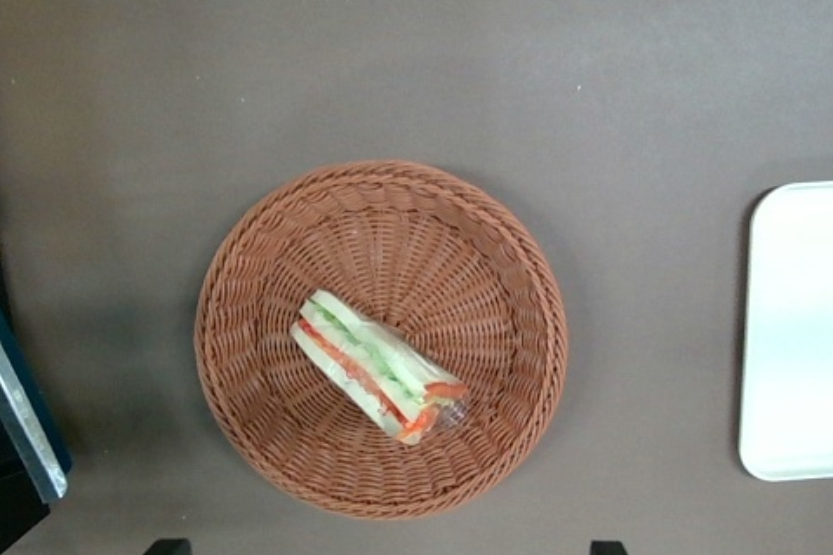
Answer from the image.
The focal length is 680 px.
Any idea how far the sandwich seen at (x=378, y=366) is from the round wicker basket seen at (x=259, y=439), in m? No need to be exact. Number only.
0.14

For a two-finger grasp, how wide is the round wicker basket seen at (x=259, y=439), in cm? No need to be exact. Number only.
29

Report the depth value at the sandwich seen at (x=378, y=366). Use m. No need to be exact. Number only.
0.49

